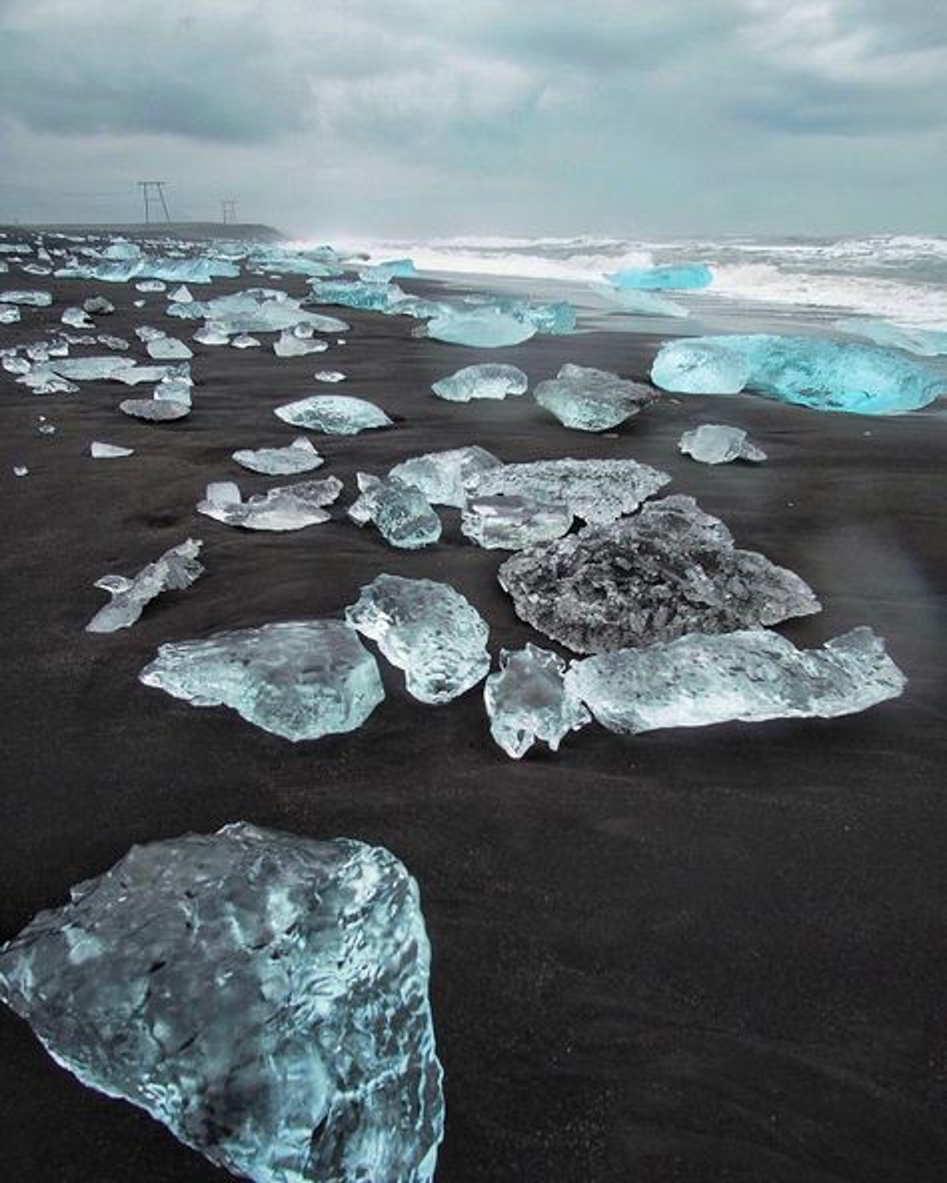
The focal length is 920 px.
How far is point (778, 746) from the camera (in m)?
1.92
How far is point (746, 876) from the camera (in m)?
1.62
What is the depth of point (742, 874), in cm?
162.0
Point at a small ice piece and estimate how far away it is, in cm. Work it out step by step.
Location: (734, 680)
Edges: (570, 688), (898, 672)
Size in the image = sqrt((898 - 570)^2 + (688 - 672)^2) = 328 px
True size ≈ 72.0 cm
Depth = focal length * true size / size in the image = 920 * 72.0 / 328 = 202.0 cm
